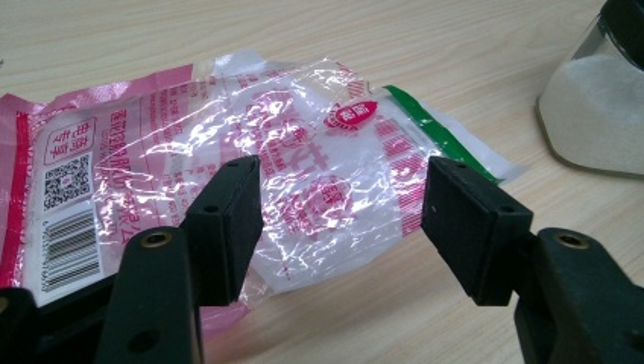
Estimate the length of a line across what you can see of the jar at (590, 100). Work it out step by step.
Actual size: about 8.4 cm
Edge pixels: (590, 26), (590, 167)
Size in pixels = 167 - 26 = 141 px
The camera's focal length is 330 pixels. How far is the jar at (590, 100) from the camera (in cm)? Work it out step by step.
Distance from the camera = focal length * actual size / size in pixels = 330 * 8.4 / 141 = 19.7 cm
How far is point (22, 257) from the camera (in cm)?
12.9
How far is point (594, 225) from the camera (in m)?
0.181
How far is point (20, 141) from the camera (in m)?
0.163
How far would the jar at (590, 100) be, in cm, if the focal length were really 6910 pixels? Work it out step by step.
Distance from the camera = focal length * actual size / size in pixels = 6910 * 8.4 / 141 = 411.7 cm
